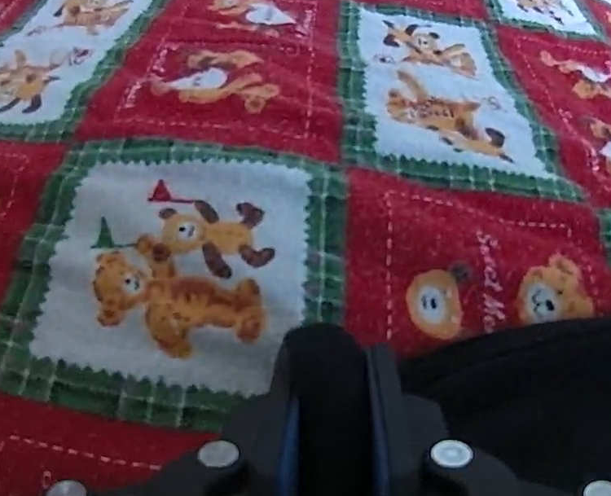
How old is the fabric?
I can't tell its age from the photo.
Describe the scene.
A patchwork-style fabric with red and white panels and green plaid borders fills the view, printed with cartoon teddy bears and other animals. Dark gripper parts with pale round fasteners stick up from the bottom edge, and a black shape sits at the lower right.
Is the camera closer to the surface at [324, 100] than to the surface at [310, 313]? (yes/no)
no
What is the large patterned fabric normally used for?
Fabric like this is normally used as a bed covering or blanket to keep someone warm.
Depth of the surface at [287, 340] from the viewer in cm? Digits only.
11.3
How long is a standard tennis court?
A standard tennis court is about 23.77 metres (78 feet) long.
